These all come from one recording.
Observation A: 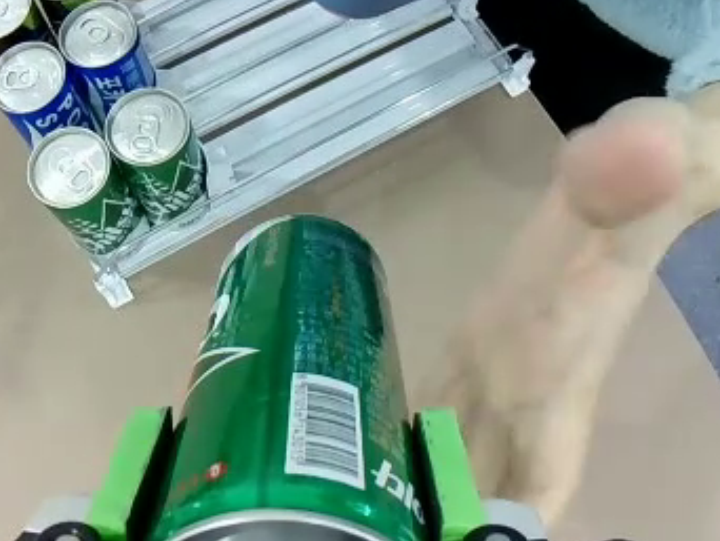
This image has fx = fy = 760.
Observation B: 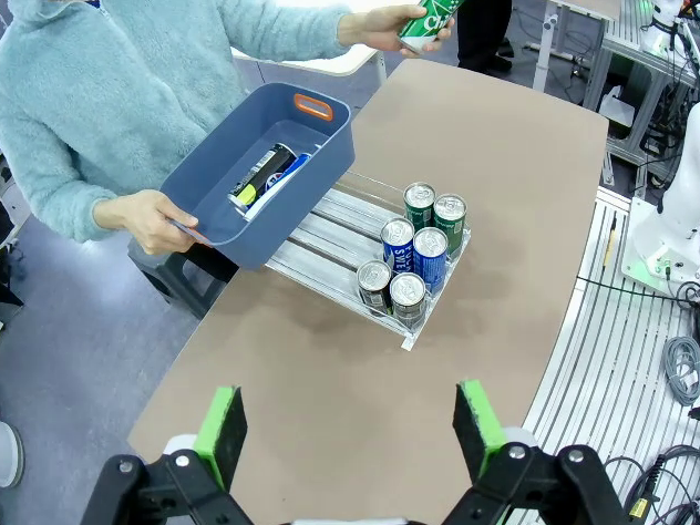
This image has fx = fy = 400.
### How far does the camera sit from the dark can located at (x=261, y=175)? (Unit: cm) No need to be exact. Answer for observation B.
62 cm.

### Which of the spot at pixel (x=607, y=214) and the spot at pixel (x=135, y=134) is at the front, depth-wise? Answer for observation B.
The spot at pixel (x=135, y=134).

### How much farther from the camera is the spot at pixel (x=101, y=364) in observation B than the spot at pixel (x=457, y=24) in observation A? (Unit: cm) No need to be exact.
107 cm.

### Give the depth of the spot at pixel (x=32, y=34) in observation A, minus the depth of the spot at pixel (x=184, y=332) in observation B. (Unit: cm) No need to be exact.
-125 cm.

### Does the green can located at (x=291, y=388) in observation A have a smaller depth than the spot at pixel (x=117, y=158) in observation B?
Yes.

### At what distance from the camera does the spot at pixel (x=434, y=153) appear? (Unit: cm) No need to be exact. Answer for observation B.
84 cm.

